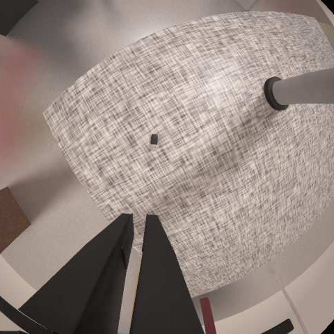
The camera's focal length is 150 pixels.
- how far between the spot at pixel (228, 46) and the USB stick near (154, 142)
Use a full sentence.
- The actual distance between the spot at pixel (228, 46) and the USB stick near (154, 142) is close to 30.5 cm.
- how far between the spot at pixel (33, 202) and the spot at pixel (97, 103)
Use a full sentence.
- The actual distance between the spot at pixel (33, 202) and the spot at pixel (97, 103) is close to 145.5 cm.
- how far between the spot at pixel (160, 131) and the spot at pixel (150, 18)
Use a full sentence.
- The actual distance between the spot at pixel (160, 131) and the spot at pixel (150, 18) is close to 107.3 cm.
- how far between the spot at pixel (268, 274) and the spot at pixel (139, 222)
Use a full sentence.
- The actual distance between the spot at pixel (268, 274) and the spot at pixel (139, 222) is close to 259.8 cm.
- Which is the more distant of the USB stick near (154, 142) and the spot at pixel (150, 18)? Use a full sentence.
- Of the USB stick near (154, 142) and the spot at pixel (150, 18), the camera is farther from the spot at pixel (150, 18).
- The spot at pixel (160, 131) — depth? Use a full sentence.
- Relative to the camera, the spot at pixel (160, 131) sits at a depth of 30.0 cm.
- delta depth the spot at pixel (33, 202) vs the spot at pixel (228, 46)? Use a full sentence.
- The spot at pixel (33, 202) is more remote from the camera than the spot at pixel (228, 46) by 73.9 cm.
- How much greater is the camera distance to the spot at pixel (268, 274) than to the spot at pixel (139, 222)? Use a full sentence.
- The spot at pixel (268, 274) is more remote from the camera than the spot at pixel (139, 222) by 116.3 cm.
